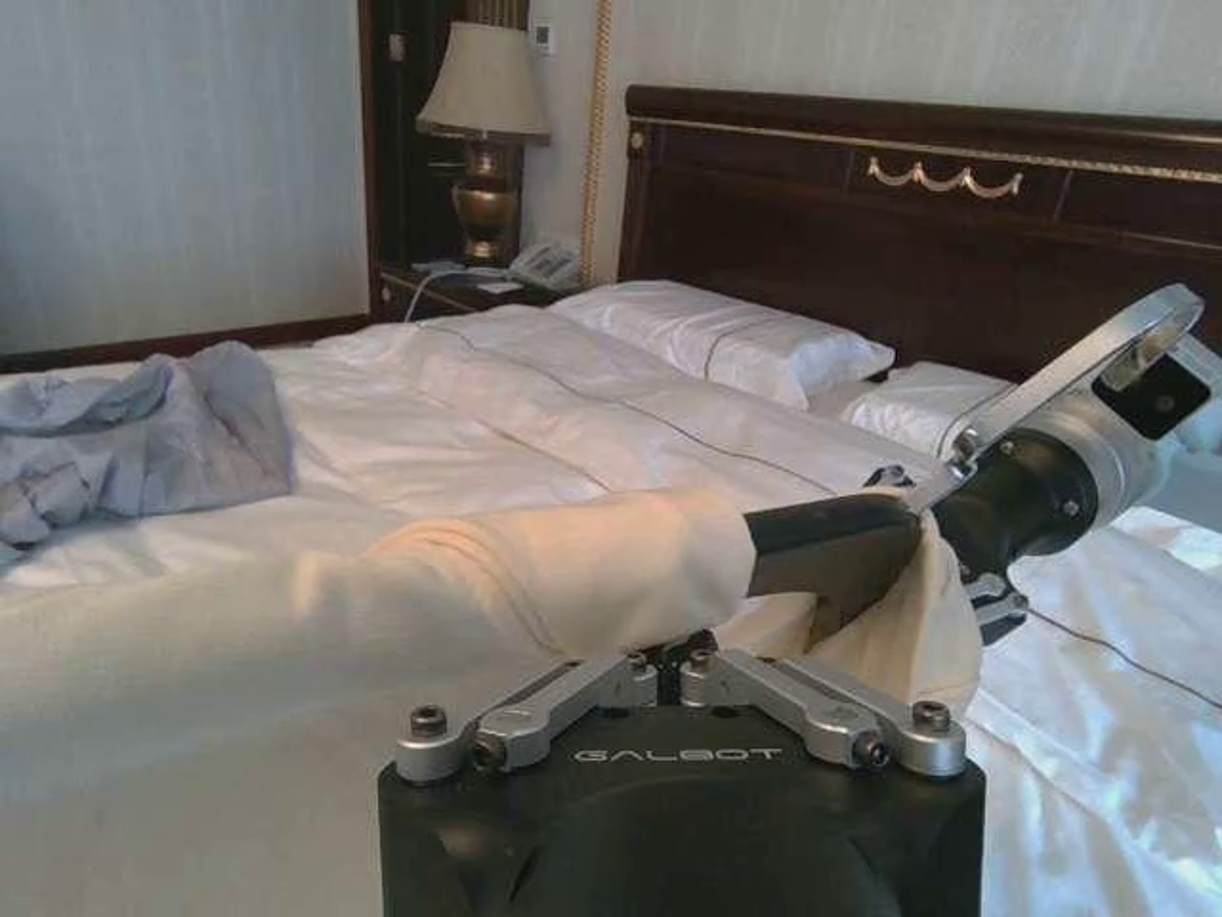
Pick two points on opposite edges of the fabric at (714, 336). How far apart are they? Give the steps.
Physical size ≈ 76.7 cm
Edges: (578, 295), (857, 379)
Size in pixels = √((857 − 578)² + (379 − 295)²) = 291 px
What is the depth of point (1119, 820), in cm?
63.4
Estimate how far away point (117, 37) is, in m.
2.74
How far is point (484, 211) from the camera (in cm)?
253.3
